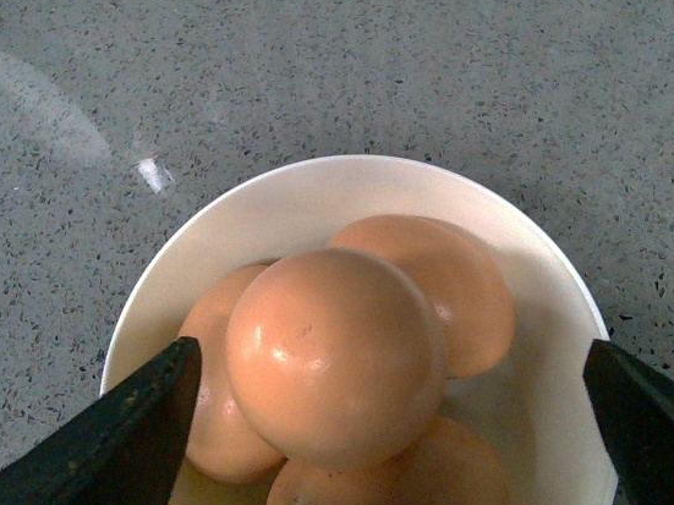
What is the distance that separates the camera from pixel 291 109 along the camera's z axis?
8.22 inches

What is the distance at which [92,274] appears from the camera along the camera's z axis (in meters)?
0.18

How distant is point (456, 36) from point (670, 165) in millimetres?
106

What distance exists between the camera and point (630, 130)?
0.623ft

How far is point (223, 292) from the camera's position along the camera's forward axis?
0.420 feet

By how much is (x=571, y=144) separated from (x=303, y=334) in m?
0.16

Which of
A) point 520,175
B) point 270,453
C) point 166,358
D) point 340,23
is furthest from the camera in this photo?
point 340,23

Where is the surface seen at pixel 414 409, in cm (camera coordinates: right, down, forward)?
(1.3, 2.7, 8.5)

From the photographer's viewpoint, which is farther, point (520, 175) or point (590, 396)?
point (520, 175)

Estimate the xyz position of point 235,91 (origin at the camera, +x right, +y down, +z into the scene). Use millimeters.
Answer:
(-45, -72, 216)

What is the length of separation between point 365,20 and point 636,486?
8.43 inches

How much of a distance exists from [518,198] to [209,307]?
119 millimetres

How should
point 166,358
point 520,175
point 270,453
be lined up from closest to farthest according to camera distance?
point 166,358 → point 270,453 → point 520,175

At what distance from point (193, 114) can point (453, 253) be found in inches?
5.51

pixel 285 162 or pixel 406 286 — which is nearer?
pixel 406 286

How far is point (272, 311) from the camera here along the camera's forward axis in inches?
3.22

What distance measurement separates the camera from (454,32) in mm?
222

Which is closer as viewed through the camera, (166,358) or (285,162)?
(166,358)

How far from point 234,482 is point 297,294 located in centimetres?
6.3

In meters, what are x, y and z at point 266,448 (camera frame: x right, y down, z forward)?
(-0.017, 0.046, 0.116)

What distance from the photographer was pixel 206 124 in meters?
0.21

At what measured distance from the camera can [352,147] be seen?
19.7 centimetres

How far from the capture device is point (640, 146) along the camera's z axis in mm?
186
